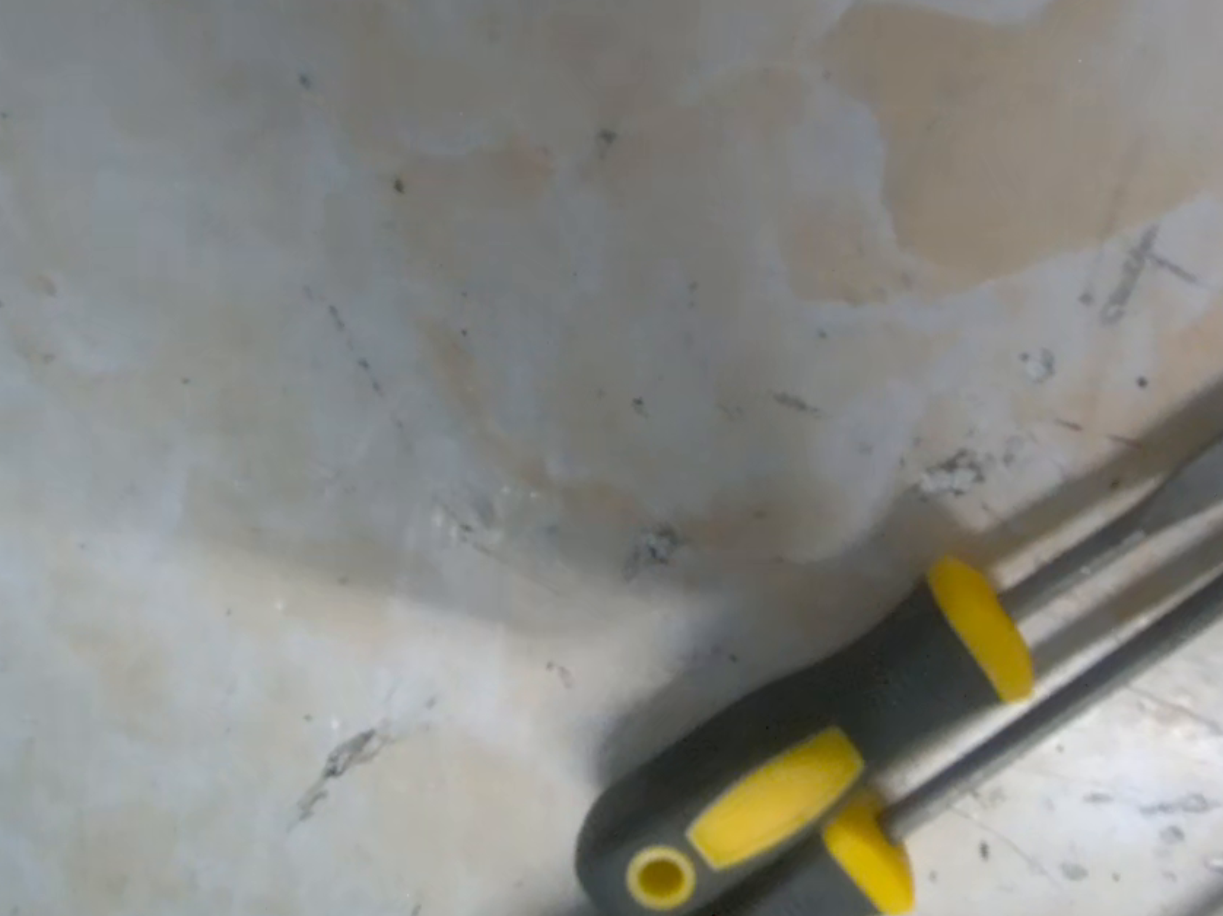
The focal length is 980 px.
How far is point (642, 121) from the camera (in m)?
0.109
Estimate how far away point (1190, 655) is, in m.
0.122
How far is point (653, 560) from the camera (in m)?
0.124
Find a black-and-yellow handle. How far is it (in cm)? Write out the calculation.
Position in the image: (739, 789)
Opposite edges: (586, 893), (1004, 612)
Size in the image = sqrt((1004 - 586)**2 + (893 - 612)**2) = 504 px
Real size ~ 6.1 cm
Depth = focal length * real size / size in the image = 980 * 6.1 / 504 = 11.9 cm
